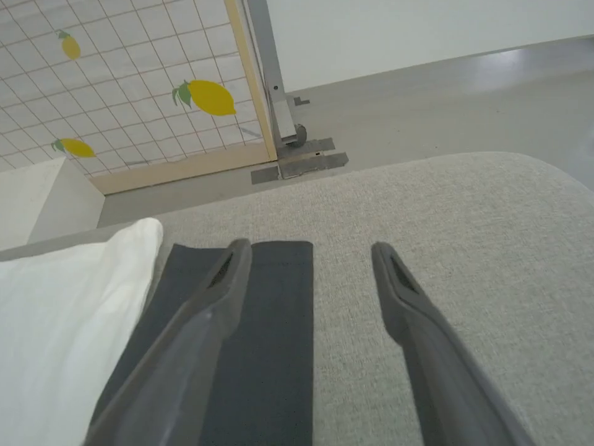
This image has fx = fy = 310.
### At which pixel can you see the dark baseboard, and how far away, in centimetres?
dark baseboard not found

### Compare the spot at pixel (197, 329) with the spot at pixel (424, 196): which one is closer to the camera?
spot at pixel (197, 329)

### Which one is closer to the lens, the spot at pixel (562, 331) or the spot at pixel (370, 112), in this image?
spot at pixel (562, 331)

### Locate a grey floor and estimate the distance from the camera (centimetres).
(462, 104), 84 centimetres

